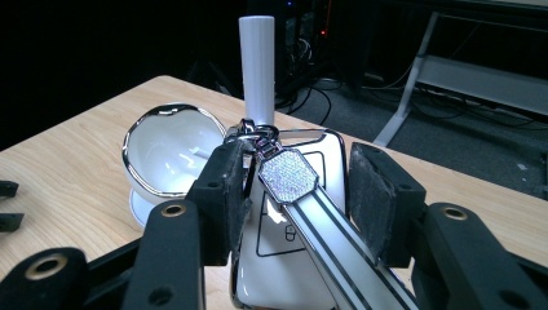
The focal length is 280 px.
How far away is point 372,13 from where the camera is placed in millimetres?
1347

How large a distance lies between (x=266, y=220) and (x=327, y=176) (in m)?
0.04

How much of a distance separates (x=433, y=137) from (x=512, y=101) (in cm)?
36.9

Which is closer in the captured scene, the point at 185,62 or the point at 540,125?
the point at 185,62

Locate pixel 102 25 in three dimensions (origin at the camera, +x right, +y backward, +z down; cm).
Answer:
(-66.0, -107.8, -50.1)

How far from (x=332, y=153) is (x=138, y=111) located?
0.54 m

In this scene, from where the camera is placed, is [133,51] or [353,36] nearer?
[133,51]

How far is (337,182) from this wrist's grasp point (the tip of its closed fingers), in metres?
0.02

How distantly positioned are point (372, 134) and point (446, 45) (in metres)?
0.61

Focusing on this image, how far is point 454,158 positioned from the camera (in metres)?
1.42

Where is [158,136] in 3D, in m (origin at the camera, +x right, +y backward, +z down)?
(-0.148, -0.361, -0.024)

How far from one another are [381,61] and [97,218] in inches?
79.22

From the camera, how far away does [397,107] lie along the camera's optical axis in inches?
69.40

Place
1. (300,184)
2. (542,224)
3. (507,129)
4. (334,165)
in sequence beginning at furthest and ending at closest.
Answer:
(507,129) → (542,224) → (334,165) → (300,184)

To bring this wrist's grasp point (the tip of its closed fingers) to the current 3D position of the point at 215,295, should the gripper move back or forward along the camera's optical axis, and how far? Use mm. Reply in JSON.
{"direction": "forward", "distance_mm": 183}

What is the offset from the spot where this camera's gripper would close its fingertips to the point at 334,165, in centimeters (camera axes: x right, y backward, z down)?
(1.9, -1.8, -0.1)

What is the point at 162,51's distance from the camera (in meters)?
1.35

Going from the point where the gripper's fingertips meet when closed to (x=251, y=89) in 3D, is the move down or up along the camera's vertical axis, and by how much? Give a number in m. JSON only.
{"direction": "up", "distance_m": 0.047}

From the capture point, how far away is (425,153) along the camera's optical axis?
144.6cm

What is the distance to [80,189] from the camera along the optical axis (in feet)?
1.35

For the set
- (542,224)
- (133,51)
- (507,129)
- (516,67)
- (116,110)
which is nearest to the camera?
(542,224)

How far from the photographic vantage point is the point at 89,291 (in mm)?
61

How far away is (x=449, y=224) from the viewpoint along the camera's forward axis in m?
0.06

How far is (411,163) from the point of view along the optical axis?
44.5 centimetres

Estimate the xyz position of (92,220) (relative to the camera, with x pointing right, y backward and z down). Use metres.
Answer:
(-0.240, -0.371, 0.087)

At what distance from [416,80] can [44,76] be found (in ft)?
5.41

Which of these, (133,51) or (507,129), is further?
(507,129)
